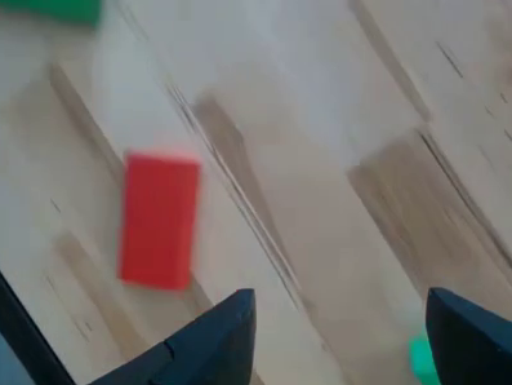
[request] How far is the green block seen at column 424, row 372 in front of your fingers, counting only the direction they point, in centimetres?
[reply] 5.7 centimetres from the fingertips.
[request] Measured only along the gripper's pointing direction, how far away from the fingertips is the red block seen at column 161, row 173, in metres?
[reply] About 0.084 metres.
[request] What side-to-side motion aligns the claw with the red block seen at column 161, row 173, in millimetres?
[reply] 74 millimetres to the left, more or less.
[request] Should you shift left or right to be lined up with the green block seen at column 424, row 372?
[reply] Right, no doubt.
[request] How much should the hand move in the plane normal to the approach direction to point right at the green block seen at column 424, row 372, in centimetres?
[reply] The gripper should go 4.2 centimetres to the right and 6.8 centimetres down.
